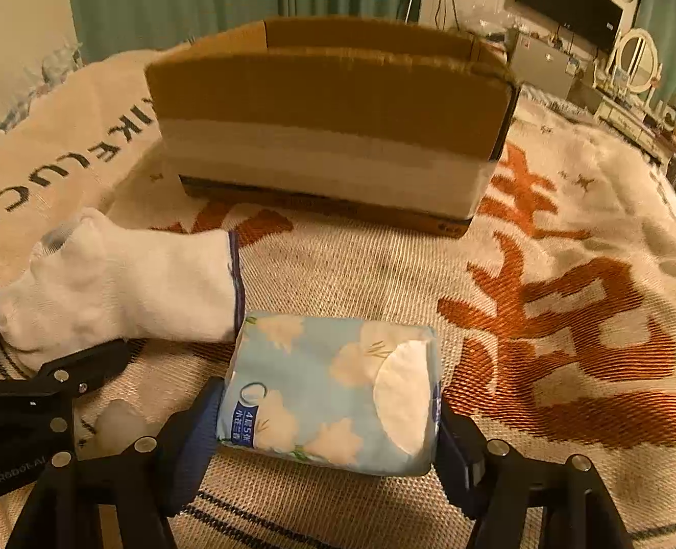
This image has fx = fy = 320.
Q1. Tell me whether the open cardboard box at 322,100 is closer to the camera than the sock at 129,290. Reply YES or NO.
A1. NO.

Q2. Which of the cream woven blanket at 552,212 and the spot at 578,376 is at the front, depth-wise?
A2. The spot at 578,376.

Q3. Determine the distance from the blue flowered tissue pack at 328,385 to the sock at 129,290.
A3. 9.6 cm.

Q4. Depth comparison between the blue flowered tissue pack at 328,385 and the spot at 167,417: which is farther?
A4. The spot at 167,417.

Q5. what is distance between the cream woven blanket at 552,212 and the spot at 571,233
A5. 3.5 cm.

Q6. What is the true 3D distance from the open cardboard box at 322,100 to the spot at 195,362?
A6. 14.6 cm.

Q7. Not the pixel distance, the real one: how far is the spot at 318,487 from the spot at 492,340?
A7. 11.6 cm.

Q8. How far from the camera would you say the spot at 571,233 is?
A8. 22.4 cm.

